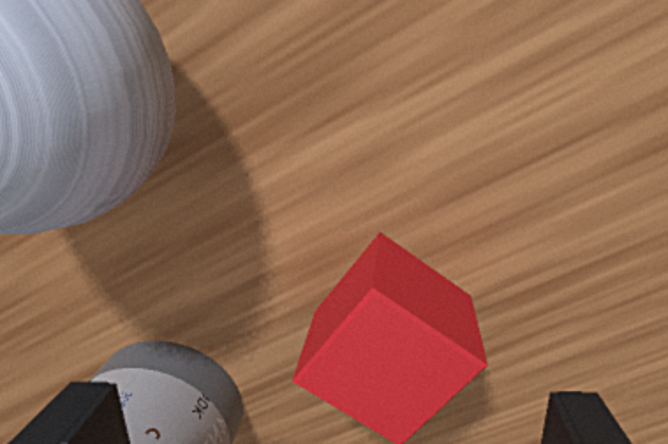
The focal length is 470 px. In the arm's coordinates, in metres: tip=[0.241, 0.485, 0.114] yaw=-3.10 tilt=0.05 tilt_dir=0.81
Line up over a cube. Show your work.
Cube: at (392, 342)
Going straight down, the gripper lands at: (345, 354)
Offset right in the picture ≈ 0.012 m
Offset up in the picture ≈ 0.003 m
Picture right, in the arm's axes = (cos(yaw), sin(yaw)) = (cos(-3.10), sin(-3.10)) = (-0.999, -0.042)
Picture up, in the arm's axes = (-sin(yaw), cos(yaw)) = (0.042, -0.999)
Move = offset right * picture right + offset up * picture up = 0.012 * (-0.999, -0.042) + 0.003 * (0.042, -0.999) = (-0.012, -0.004) m
Goal = tip + move = (0.241, 0.485) + (-0.012, -0.004) = (0.229, 0.481) m
Distance to move = sqrt((-0.012)^2 + (-0.004)^2) = 0.013 m
Lined up already (within 0.02 m)? 0.013 < 0.02, so yes
